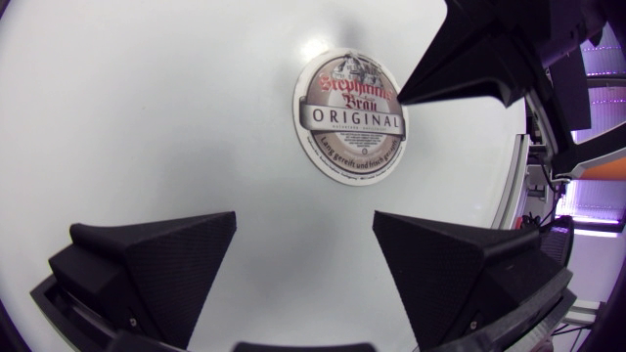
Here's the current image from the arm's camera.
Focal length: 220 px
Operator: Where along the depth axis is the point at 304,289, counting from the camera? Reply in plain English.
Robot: Along the camera's viewing axis, the point at 304,289 is 0.138 m out.
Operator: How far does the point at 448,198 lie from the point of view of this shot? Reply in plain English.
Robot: By my estimate, the point at 448,198 is 0.199 m from the camera.
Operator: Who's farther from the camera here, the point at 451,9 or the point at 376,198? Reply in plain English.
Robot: Seen from the camera, of the point at 451,9 and the point at 376,198 the further one is the point at 376,198.
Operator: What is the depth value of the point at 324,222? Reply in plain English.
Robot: Relative to the camera, the point at 324,222 sits at a depth of 0.143 m.
